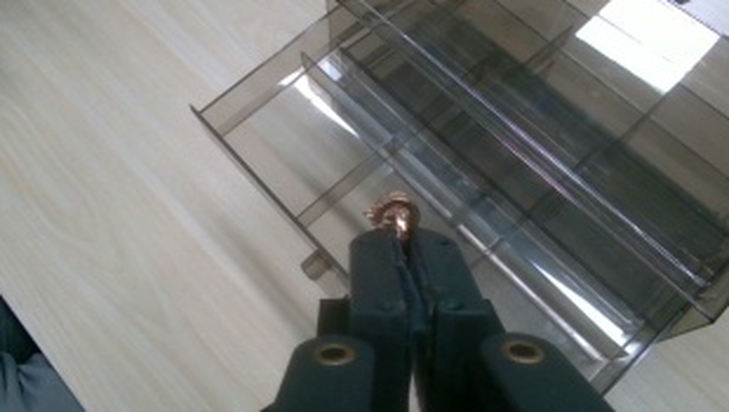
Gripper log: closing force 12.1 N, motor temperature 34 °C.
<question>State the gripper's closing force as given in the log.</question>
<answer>12.1 N</answer>
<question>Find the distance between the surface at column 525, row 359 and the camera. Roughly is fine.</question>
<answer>It's roughly 3 inches from the lens.</answer>
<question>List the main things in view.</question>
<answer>Black gripper, shiny coppery item, clear smoky organizer, pale wood-grain table</answer>
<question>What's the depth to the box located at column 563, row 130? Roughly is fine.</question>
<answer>Looks like 10 inches.</answer>
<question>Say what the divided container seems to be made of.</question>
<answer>It seems to be made of clear, smoke-tinted plastic.</answer>
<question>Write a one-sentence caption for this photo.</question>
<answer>A black gripper holds a small, shiny coppery item above a see-through compartment organizer on a pale table.</answer>
